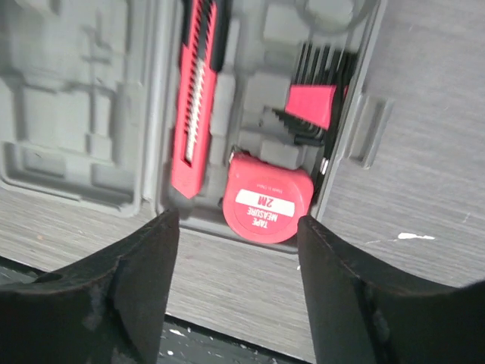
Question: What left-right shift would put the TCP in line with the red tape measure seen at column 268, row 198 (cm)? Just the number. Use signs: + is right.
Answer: 2.0

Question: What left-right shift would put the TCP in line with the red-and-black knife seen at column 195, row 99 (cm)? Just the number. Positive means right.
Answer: -2.9

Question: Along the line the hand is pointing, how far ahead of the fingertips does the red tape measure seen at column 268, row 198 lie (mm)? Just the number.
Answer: 51

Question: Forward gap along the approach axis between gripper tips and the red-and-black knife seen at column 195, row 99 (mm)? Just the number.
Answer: 97

